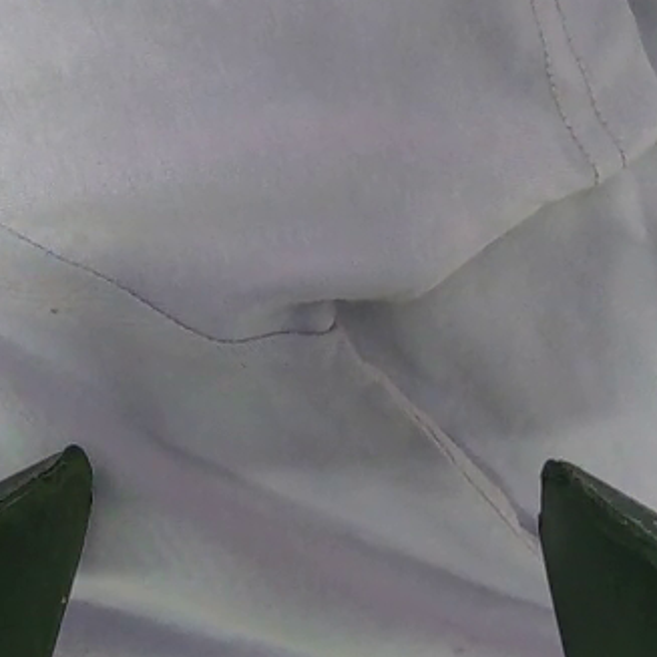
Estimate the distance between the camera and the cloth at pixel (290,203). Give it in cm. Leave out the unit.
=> 15.6
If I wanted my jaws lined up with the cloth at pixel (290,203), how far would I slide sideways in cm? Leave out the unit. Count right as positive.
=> -0.5
